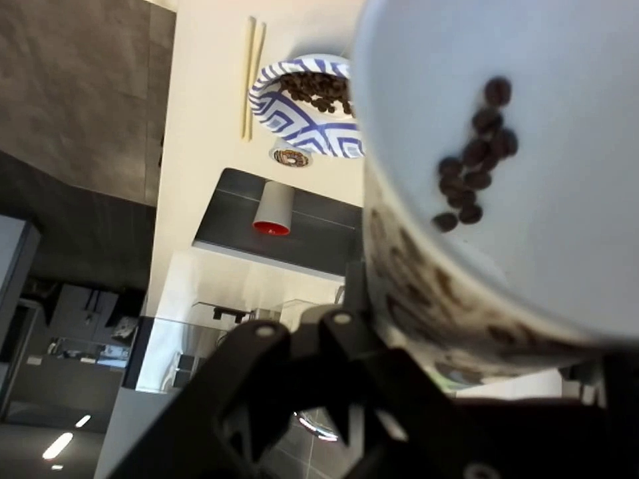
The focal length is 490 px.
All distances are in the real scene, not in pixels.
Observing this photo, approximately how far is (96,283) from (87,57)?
14.036 ft

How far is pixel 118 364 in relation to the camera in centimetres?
517.4

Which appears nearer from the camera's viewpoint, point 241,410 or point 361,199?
point 241,410

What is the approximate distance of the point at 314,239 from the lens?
1.23m

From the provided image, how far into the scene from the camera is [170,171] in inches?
31.35

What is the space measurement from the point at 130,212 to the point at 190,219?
2.71 meters

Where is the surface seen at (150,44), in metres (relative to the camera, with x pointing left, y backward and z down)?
(0.626, -1.884, -0.729)

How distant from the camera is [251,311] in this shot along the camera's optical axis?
192.6cm

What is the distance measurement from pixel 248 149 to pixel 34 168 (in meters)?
3.00

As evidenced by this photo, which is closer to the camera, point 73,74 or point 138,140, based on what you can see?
point 73,74

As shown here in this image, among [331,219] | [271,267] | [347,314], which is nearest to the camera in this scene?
[347,314]

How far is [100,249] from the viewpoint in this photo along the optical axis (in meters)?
4.51

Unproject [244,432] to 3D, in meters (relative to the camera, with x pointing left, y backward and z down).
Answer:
(0.014, -0.096, 0.037)

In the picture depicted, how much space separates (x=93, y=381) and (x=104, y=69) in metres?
3.88

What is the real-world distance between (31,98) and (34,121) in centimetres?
26.4

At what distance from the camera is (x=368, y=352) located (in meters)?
0.10

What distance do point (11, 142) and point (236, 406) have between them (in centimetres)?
345.9

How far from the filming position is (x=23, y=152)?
3116mm

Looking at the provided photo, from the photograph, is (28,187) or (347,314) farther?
(28,187)

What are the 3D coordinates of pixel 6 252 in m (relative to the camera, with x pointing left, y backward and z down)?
(2.323, -3.866, 0.098)

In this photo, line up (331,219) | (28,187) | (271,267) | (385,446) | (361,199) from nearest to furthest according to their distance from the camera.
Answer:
(385,446)
(361,199)
(331,219)
(271,267)
(28,187)

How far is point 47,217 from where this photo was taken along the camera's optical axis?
3.98 m

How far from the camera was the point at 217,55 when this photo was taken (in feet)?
1.58
